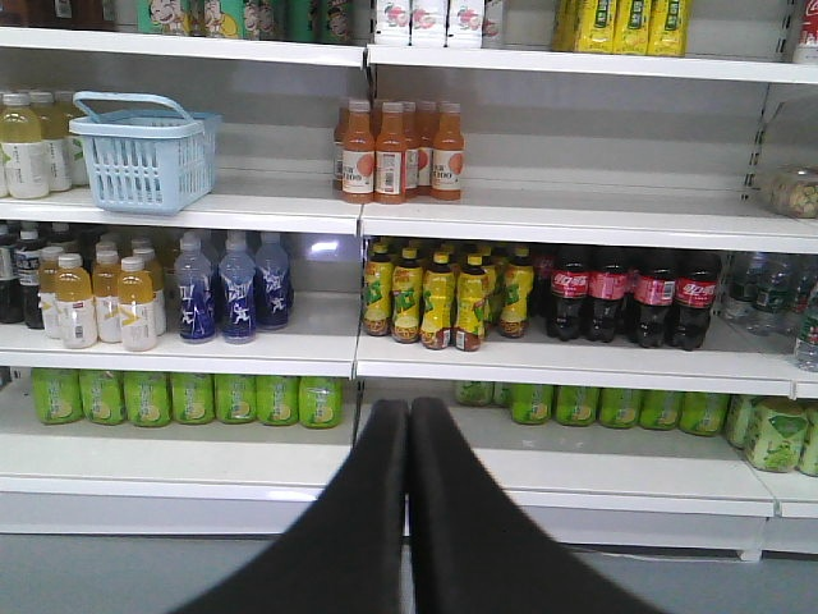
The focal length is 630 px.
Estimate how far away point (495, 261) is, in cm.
136.6
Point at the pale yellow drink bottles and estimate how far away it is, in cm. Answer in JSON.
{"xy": [27, 141], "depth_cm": 113.3}
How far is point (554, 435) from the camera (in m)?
1.48
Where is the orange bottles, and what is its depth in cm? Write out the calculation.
Location: (390, 151)
Edge pixels: (390, 101), (390, 202)
Size in the image = 202 - 101 = 101 px
Physical size ~ 19.4 cm
Depth = focal length * physical size / size in the image = 630 * 19.4 / 101 = 121.0 cm
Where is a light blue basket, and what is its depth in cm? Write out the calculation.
Location: (136, 173)
Edge pixels: (82, 151), (215, 157)
Size in the image = sqrt((215 - 82)**2 + (157 - 151)**2) = 133 px
Physical size ~ 25.0 cm
Depth = focal length * physical size / size in the image = 630 * 25.0 / 133 = 118.4 cm
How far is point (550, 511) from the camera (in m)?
1.32
